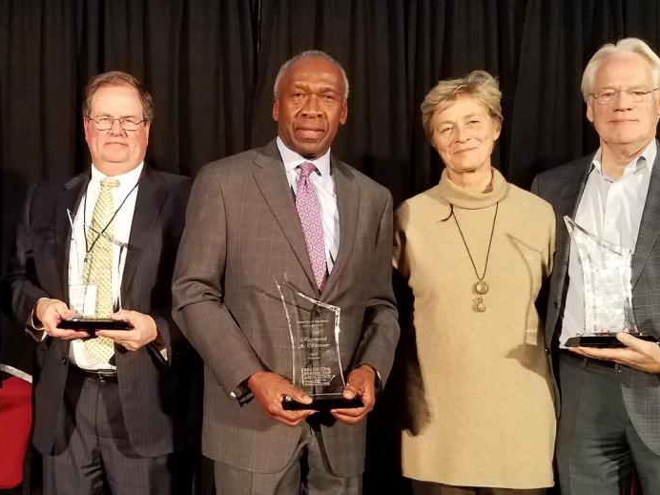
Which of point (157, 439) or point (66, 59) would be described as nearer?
point (157, 439)

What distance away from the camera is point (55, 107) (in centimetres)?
349

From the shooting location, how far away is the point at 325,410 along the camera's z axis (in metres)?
2.17

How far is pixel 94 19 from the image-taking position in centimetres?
352

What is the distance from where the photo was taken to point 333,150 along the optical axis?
360 centimetres

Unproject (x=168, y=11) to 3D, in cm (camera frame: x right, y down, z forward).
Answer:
(-70, -102, 355)

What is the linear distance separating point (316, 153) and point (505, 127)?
1417 millimetres

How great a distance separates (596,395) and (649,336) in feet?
0.79

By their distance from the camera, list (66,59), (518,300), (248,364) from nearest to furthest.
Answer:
(248,364), (518,300), (66,59)

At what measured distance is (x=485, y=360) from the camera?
101 inches

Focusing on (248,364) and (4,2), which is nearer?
(248,364)

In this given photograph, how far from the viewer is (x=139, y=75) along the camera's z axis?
3541 mm

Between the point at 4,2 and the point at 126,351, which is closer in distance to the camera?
the point at 126,351

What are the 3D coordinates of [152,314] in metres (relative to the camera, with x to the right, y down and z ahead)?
(-0.56, 0.21, 2.57)

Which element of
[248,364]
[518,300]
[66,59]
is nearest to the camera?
[248,364]

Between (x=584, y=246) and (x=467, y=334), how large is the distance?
0.43m

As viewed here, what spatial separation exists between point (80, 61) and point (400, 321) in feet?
5.87

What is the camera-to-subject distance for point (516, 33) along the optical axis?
3.69 meters

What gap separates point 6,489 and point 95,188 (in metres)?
1.51

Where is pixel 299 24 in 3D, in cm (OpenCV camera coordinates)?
(-13, -96, 357)

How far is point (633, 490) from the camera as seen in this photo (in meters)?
3.42

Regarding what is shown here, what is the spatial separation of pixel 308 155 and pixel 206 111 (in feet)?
3.82

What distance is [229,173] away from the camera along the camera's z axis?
2396 millimetres
